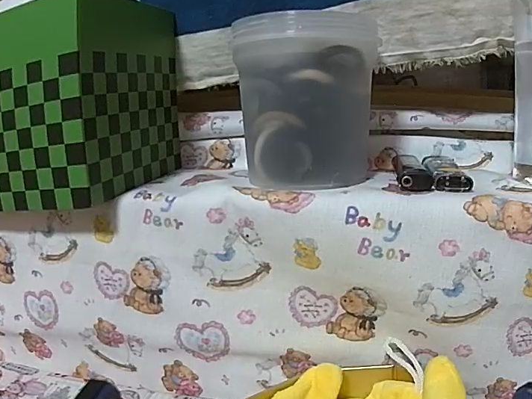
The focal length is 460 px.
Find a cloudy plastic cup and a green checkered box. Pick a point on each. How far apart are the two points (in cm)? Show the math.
Cloudy plastic cup: at (302, 65), depth ≈ 24.5 cm
Green checkered box: at (49, 102), depth ≈ 22.4 cm
Difference in the image plane ≈ 14.9 cm
Depth difference = 24.5 - 22.4 = 2.1 cm
Straight-line distance = √(difference in the image plane² + depth difference²) = √(14.9² + 2.1²) = 15.0 cm
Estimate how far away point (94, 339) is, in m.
0.295
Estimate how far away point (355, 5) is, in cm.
29.3
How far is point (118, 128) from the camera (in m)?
0.265
